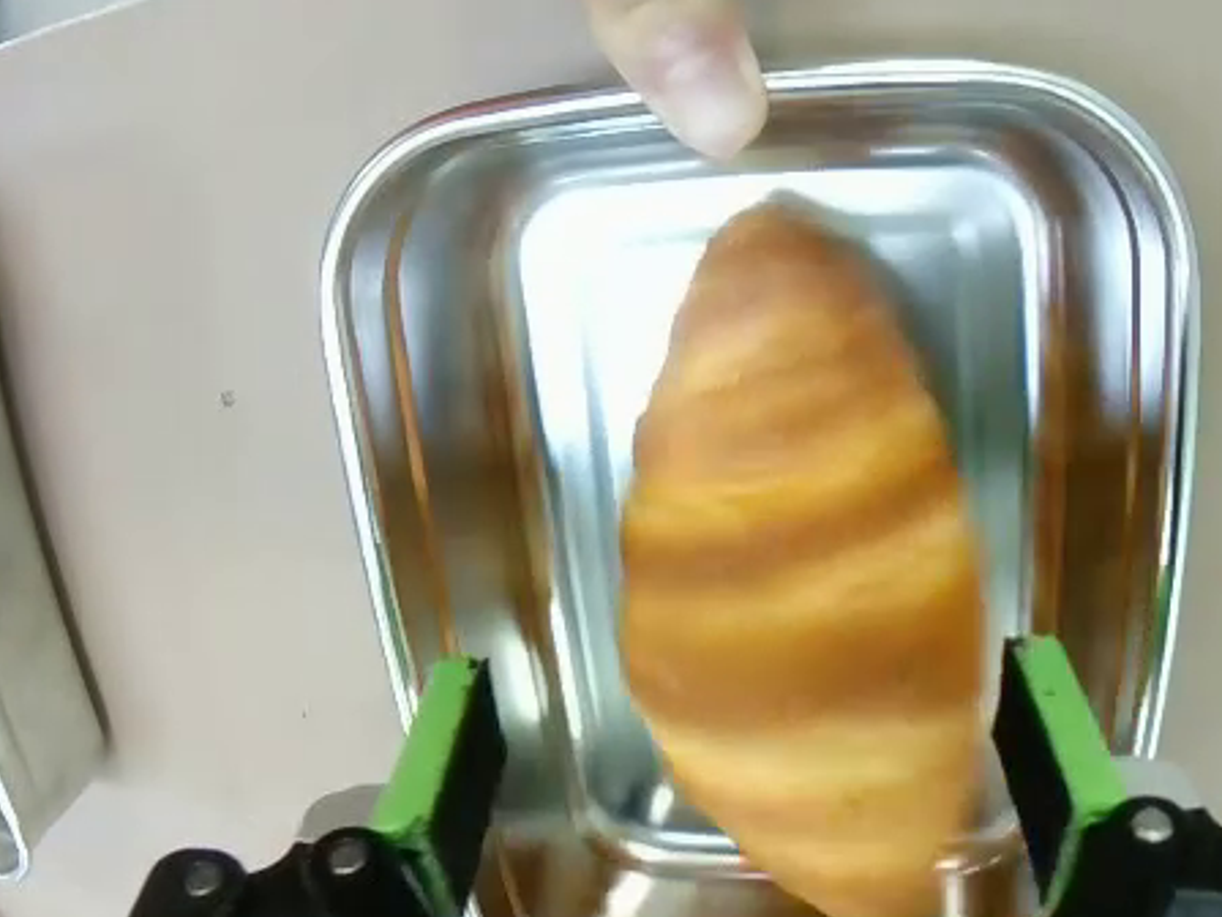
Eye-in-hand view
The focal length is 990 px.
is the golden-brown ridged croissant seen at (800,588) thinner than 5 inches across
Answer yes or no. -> Yes.
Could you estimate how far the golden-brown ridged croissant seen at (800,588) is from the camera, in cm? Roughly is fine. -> Roughly 15 centimeters.
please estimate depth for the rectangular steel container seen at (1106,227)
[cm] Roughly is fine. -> The rectangular steel container seen at (1106,227) sits about 15 centimeters away.
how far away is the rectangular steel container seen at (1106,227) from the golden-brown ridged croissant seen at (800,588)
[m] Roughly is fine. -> It's about 0.07 meters.
